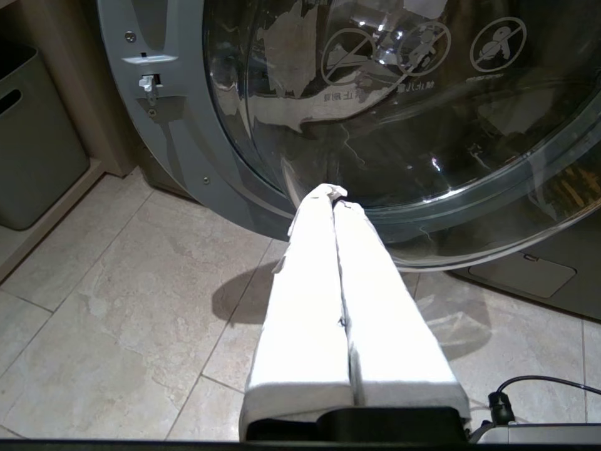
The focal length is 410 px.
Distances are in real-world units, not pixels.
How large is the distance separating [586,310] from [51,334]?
108.8 centimetres

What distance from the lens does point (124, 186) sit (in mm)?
1081

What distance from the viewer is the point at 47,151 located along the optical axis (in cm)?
88.9

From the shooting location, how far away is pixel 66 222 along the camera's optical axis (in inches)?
39.37

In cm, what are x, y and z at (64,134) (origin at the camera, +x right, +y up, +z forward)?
(-54.1, 20.8, 92.0)

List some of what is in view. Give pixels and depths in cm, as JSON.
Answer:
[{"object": "tiled floor", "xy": [113, 300], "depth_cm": 86.6}]

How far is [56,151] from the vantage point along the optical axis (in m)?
0.916

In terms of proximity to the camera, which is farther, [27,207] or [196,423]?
[27,207]

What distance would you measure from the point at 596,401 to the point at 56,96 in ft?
4.066

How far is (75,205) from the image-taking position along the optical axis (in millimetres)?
1035

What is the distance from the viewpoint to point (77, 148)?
97.3 cm

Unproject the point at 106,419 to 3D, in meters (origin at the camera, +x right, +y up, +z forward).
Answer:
(-0.348, -0.349, 0.716)

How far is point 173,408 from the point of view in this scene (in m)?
0.732

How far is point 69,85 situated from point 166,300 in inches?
19.61

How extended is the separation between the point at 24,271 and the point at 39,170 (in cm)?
23.2

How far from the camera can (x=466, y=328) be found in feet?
2.753
